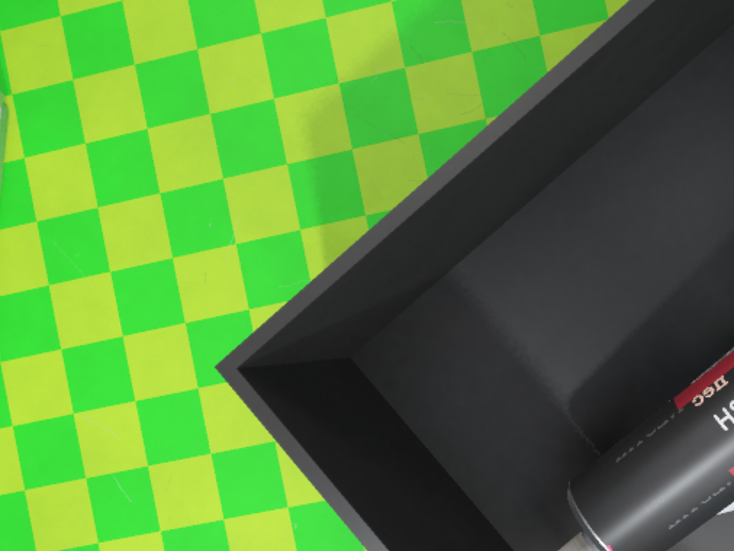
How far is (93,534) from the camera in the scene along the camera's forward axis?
0.525 meters

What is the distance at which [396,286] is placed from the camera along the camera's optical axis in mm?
399

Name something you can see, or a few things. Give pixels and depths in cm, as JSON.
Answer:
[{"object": "can", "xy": [714, 442], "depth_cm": 35.4}]

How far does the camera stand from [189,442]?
520mm

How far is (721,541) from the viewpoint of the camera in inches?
18.20

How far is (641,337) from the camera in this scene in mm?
479

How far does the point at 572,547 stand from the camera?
433mm

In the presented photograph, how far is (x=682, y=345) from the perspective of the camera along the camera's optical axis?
475 millimetres

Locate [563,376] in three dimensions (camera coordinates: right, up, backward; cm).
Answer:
(11.5, -5.9, -48.4)

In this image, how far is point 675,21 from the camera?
1.112 feet
